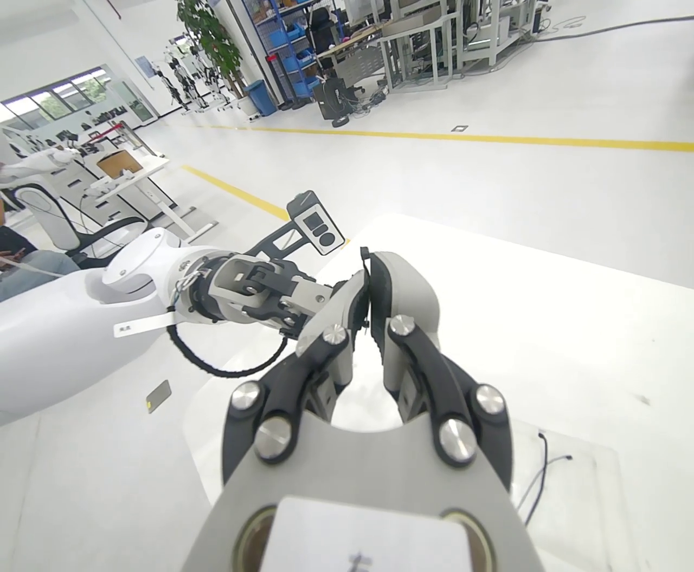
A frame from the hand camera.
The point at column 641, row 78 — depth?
The depth is 196.1 cm.
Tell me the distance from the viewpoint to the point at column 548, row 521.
The point at column 548, row 521 sits about 23.0 cm away.
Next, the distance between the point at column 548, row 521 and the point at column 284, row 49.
About 585.1 cm.
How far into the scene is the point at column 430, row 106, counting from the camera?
Around 285.9 cm.
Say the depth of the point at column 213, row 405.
It's about 41.2 cm away.
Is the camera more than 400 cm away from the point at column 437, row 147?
No.
